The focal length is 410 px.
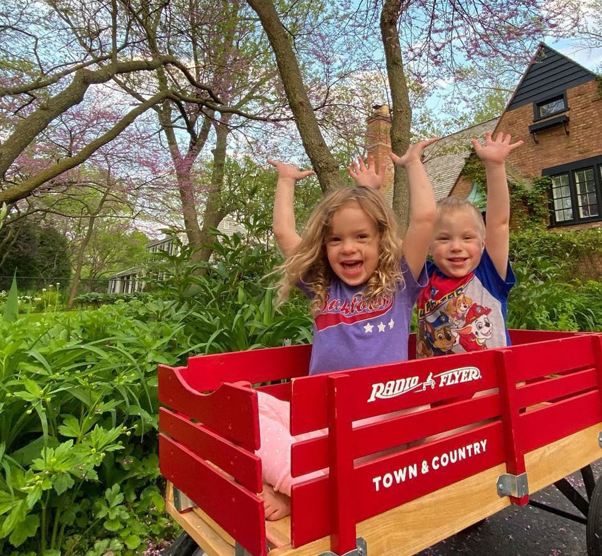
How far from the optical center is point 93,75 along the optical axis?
190 inches

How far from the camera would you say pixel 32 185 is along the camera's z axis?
4161 mm

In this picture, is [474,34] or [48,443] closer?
[48,443]

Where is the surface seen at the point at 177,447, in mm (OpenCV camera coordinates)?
(-371, 510, 1235)

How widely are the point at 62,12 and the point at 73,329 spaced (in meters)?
6.04

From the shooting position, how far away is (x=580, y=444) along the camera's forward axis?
1.49 m

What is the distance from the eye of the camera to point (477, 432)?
1193 millimetres

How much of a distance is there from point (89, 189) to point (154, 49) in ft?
36.7

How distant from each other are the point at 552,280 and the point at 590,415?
197 inches

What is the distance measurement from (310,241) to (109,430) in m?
1.18

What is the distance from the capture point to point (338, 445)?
91 centimetres

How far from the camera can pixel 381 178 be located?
211 cm

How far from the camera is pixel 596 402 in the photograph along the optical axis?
1592 mm

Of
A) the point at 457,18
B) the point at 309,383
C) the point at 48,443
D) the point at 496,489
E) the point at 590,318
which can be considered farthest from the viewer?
the point at 590,318

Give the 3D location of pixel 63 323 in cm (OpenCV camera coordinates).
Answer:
(-153, 29, 270)

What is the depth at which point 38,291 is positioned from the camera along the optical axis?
17.3 m

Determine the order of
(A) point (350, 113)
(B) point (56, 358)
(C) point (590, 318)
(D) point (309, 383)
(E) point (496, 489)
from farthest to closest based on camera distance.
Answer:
(A) point (350, 113)
(C) point (590, 318)
(B) point (56, 358)
(E) point (496, 489)
(D) point (309, 383)

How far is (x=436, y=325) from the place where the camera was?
79.8 inches

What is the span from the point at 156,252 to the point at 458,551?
11.9ft

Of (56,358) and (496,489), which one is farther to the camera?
(56,358)

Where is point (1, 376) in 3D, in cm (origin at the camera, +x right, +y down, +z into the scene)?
(-125, 41, 176)

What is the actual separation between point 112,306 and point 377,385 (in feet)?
10.4

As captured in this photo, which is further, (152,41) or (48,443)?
(152,41)
